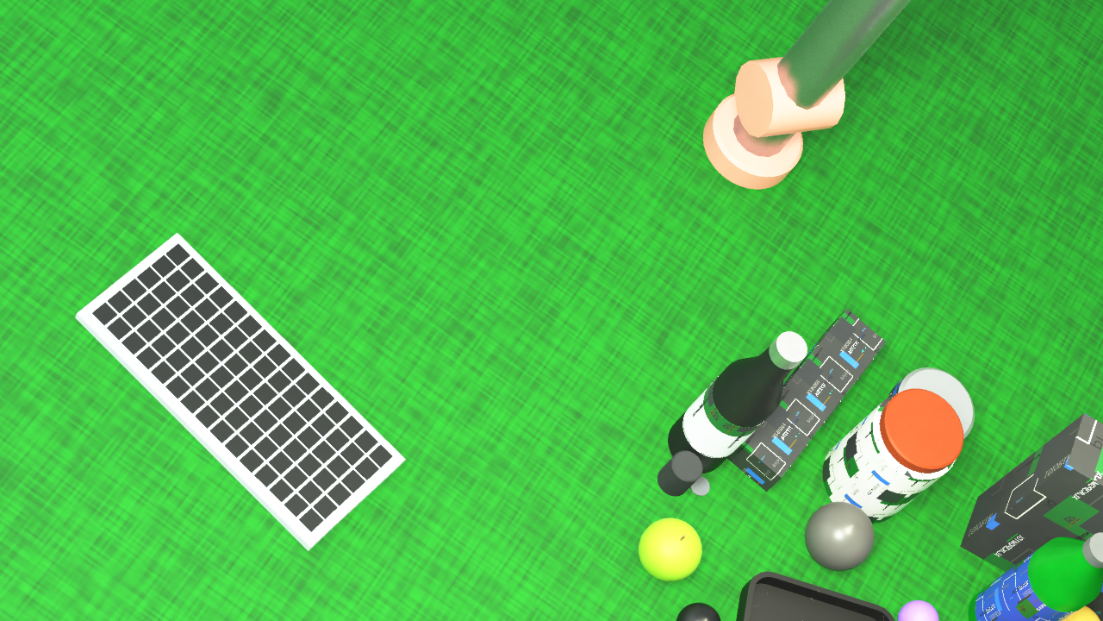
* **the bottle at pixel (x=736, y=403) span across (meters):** 0.06
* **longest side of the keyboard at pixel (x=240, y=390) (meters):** 0.30
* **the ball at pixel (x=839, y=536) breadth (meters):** 0.06
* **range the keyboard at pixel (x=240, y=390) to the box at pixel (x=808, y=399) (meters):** 0.56
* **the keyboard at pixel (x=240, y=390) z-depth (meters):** 2.34
